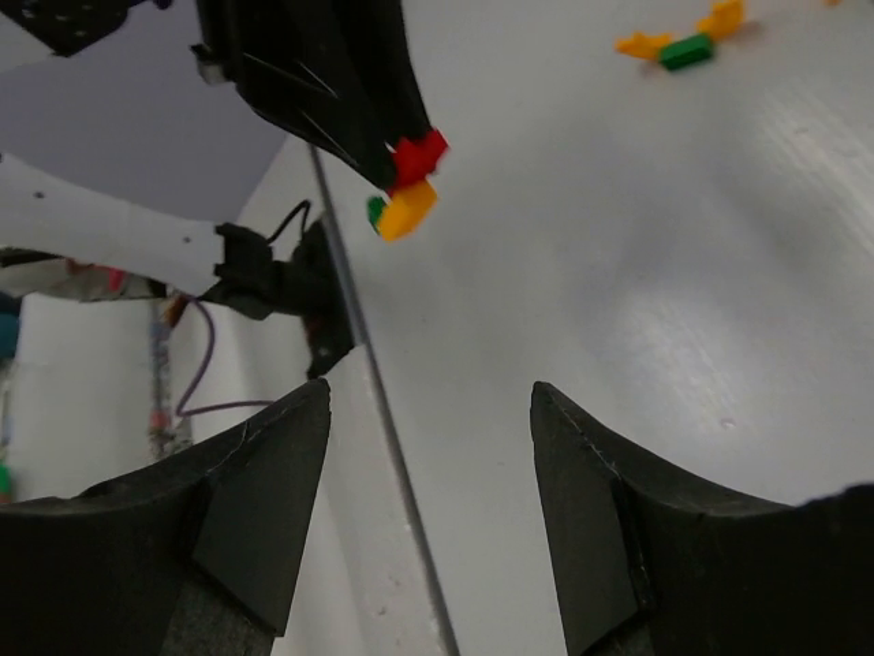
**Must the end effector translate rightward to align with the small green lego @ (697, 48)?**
yes

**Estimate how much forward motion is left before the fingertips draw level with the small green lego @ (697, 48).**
The small green lego @ (697, 48) is 27 centimeters ahead.

